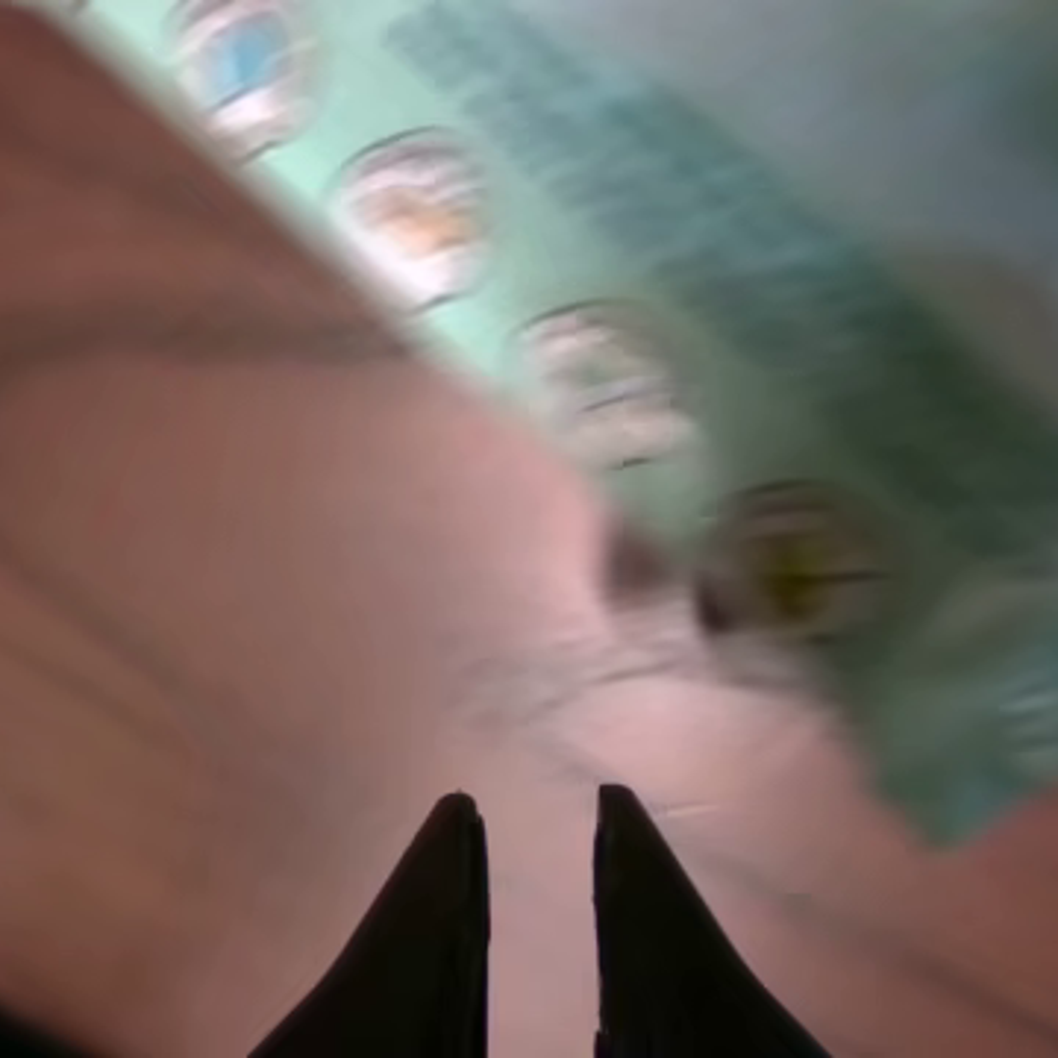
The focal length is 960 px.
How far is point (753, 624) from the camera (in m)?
0.105
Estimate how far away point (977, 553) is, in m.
0.092
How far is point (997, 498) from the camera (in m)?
0.089
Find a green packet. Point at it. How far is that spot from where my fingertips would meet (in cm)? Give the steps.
Where the fingertips would meet: at (518, 874), depth ≈ 9.5 cm
Green packet: at (695, 224), depth ≈ 8.8 cm
Forward = object depth − fingertip depth = 8.8 − 9.5 = -0.7 cm
Right of the fingertips ≈ 1.6 cm
Down from the fingertips ≈ -6.3 cm
Total distance = √(forward² + right² + down²) = √((-0.7)² + 1.6² + (-6.3)²) = 6.5 cm
